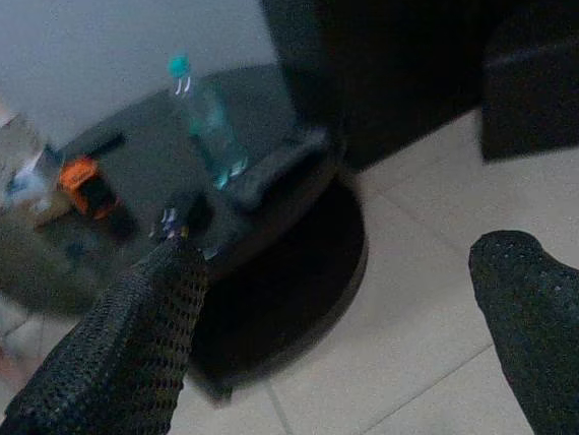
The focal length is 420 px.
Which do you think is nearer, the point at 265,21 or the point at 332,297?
the point at 332,297

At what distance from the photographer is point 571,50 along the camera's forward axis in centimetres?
91.7

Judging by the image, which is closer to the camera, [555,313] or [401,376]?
[555,313]

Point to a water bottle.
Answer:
(202, 121)

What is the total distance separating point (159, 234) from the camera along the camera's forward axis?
2.139 ft

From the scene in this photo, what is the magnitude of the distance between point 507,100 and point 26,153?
3.593 feet

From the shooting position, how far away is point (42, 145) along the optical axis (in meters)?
0.883

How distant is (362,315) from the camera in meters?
0.940

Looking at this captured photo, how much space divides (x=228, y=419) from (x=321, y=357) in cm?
23.3

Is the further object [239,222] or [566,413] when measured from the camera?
[239,222]

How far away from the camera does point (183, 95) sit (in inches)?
25.17

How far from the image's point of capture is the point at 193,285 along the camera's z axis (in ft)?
0.315

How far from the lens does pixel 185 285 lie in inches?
3.56

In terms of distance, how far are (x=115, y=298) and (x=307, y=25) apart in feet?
3.620

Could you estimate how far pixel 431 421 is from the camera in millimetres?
743

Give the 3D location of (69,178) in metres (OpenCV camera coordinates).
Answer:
(-0.404, -0.072, 0.773)

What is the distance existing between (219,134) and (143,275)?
62.8cm

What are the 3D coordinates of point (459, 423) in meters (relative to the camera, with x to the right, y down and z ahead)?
(0.307, 0.372, 0.726)
